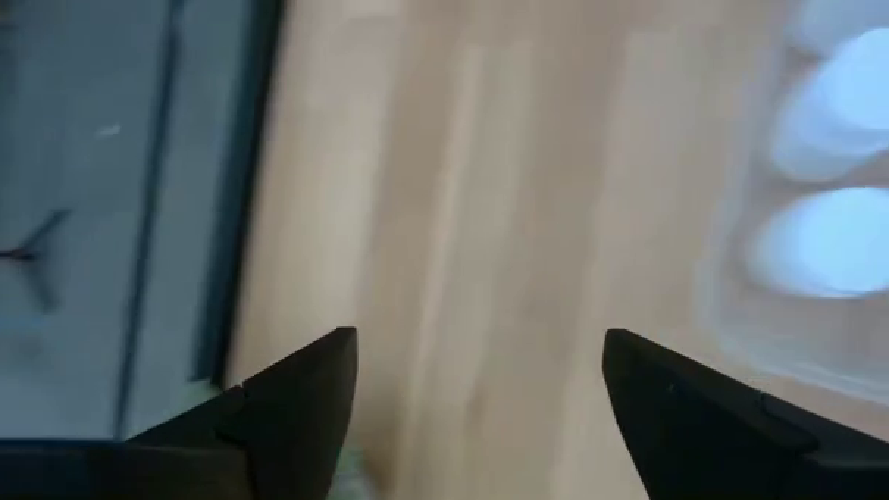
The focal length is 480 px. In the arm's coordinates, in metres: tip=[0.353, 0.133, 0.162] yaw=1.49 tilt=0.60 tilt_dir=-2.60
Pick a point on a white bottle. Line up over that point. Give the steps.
White bottle: pixel (832, 127)
Spot straight below the gripper: (554, 339)
Gap right in the image ≈ 0.109 m
Gap up in the image ≈ 0.078 m
Image right, in the arm's axes = (cos(yaw), sin(yaw)) = (cos(1.49), sin(1.49)) = (0.081, 0.997)
Image up, in the arm's axes = (-sin(yaw), cos(yaw)) = (-0.997, 0.081)
Move = gap right × image right + gap up × image up = 0.109 × (0.081, 0.997) + 0.078 × (-0.997, 0.081) = (-0.069, 0.115) m
Target = tip + move = (0.353, 0.133) + (-0.069, 0.115) = (0.284, 0.248) m
Length of the move = √((-0.069)² + 0.115²) = 0.134 m
Already lined up (within 0.02 m)? 0.134 ≥ 0.02, so no
